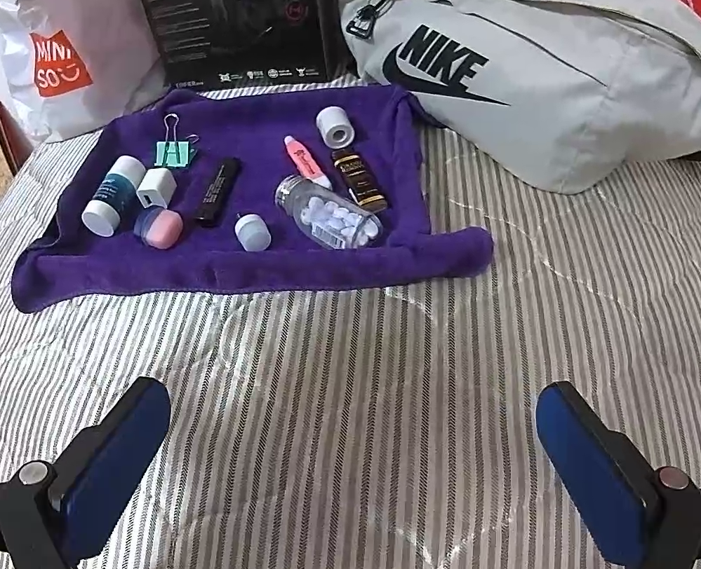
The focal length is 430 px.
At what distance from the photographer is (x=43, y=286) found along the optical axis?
1.036 ft

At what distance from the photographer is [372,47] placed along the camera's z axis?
1.305 ft

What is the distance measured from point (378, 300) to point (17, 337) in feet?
1.073

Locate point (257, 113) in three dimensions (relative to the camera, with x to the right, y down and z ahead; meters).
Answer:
(-0.096, -0.173, 0.408)

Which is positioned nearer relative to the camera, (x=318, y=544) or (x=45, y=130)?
(x=318, y=544)

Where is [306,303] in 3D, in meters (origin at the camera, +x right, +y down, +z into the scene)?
(-0.031, 0.014, 0.303)

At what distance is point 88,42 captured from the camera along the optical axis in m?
0.357

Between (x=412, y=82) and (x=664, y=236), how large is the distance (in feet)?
0.897

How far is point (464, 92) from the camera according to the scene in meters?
0.330

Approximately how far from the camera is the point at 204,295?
31.6cm

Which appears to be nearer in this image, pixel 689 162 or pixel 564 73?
pixel 564 73

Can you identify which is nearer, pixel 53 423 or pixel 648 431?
pixel 648 431

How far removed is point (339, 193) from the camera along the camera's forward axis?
35.6 cm

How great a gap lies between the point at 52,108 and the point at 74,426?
0.404 metres

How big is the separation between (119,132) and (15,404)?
31.3cm

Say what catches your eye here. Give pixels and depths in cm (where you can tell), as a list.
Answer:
- black stick [217, 190]: 35.5 cm
- purple towel [219, 270]: 29.2 cm
- clear pill bottle [332, 211]
- grey Nike bag [542, 56]: 26.3 cm

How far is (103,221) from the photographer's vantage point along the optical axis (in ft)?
1.105

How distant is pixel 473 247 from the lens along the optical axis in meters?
0.278
